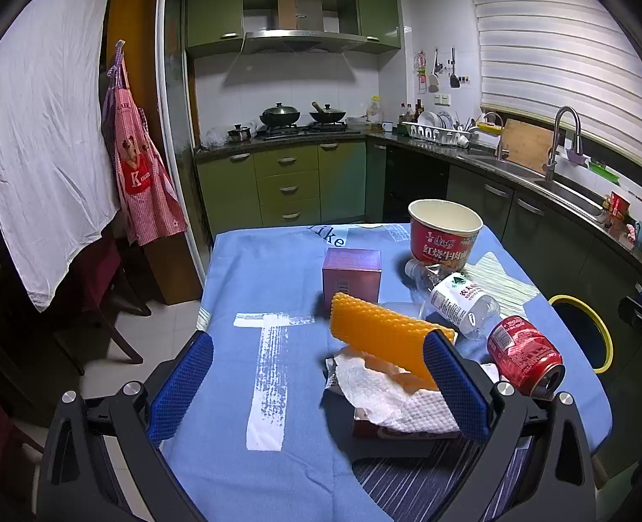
<question>Find the depth of the spot at pixel column 435, row 436. (in centimeters) Leave out the unit.</question>
<answer>19.7</answer>
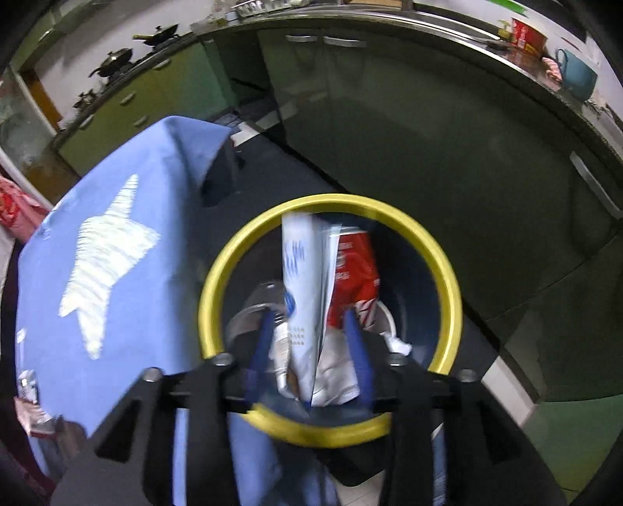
<question>Find the depth of the spot at pixel column 118, row 218. (in centimeters) Leave out the unit.</question>
<answer>22.6</answer>
